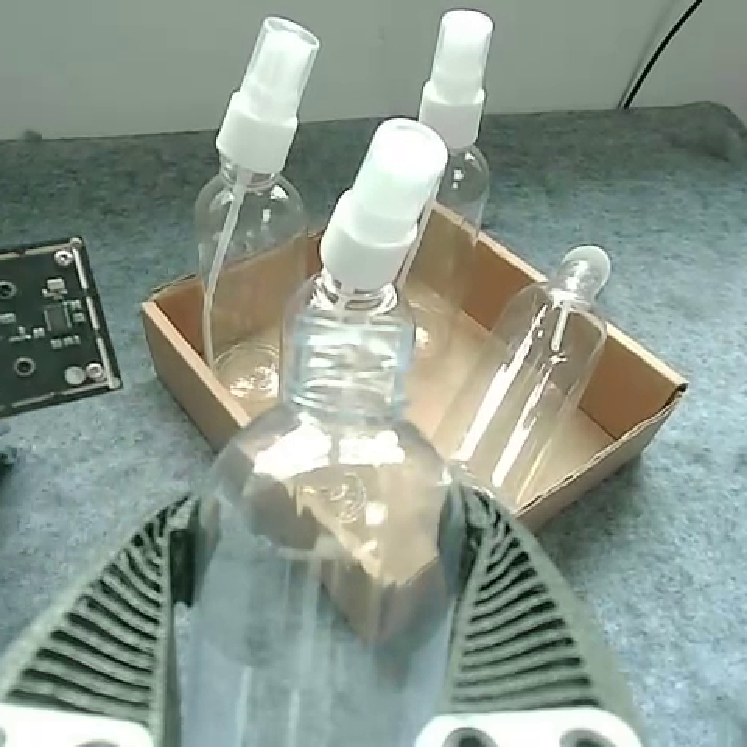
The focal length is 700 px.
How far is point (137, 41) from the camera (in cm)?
41.6
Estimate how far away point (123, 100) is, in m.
0.440
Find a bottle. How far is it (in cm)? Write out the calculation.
Location: (248, 210)
Edge pixels: (195, 208), (305, 214)
Apparent span = √((305 - 195)² + (214 - 208)²) = 110 px
Physical span ≈ 3.8 cm
Depth = focal length · physical span / apparent span = 700 · 3.8 / 110 = 24.2 cm
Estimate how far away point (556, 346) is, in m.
0.265
